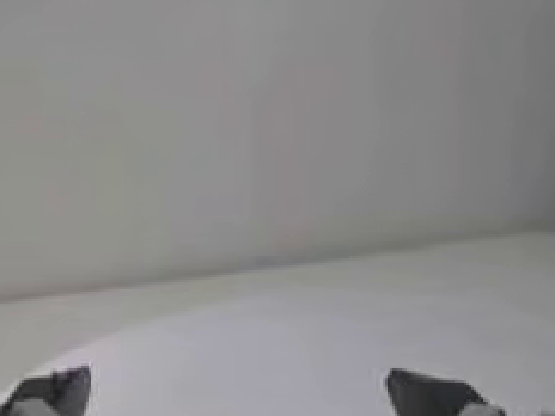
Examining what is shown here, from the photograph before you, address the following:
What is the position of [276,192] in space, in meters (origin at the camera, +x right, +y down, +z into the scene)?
(-0.003, -0.013, 0.675)

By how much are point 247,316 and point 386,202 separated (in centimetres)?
21.0

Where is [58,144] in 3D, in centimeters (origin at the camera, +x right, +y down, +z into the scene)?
(-18.5, -5.3, 64.5)

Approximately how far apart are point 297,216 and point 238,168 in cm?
6.7

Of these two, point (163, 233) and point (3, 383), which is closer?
point (3, 383)

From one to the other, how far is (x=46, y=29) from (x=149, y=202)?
166mm

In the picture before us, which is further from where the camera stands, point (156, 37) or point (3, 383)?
point (156, 37)

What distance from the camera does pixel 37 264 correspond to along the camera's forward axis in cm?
67.4

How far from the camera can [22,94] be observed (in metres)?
0.631

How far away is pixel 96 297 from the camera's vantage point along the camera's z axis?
0.668 meters

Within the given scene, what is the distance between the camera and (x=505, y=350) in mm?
430

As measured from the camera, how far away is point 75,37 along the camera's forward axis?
623 mm

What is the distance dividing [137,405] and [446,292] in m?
0.251

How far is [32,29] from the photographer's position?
2.027 ft

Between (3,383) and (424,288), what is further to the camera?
(424,288)

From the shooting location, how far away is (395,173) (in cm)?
68.1

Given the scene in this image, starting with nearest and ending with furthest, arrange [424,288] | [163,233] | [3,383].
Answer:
[3,383] → [424,288] → [163,233]

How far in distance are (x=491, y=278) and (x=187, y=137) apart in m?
0.265

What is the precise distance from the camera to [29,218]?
0.660 metres

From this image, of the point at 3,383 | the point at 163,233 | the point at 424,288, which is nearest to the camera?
the point at 3,383

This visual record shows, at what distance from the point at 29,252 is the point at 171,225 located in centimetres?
12.6

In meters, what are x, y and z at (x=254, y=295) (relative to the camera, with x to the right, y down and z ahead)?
(-0.020, 0.070, 0.633)

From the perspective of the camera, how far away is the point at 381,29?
0.649 m
